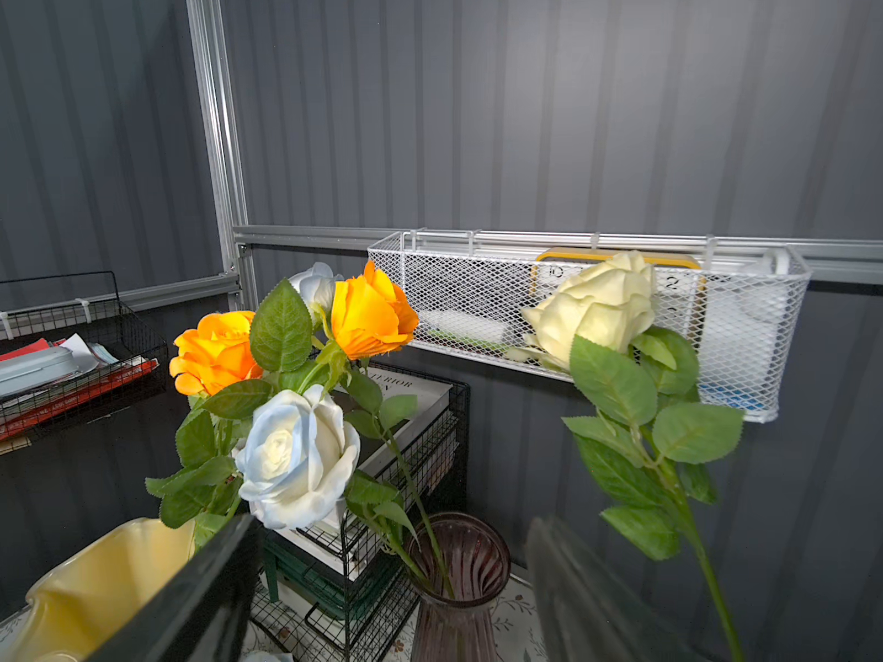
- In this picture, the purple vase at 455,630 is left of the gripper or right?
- Right
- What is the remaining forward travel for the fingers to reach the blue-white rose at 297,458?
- About 9.9 centimeters
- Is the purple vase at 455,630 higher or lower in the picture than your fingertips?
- Lower
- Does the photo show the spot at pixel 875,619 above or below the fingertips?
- Below
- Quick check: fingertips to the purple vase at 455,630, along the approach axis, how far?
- About 11.1 centimeters
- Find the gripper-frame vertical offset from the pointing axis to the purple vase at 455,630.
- 27.1 centimeters down
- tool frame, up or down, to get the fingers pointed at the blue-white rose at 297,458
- Down
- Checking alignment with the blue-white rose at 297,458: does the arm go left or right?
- Left
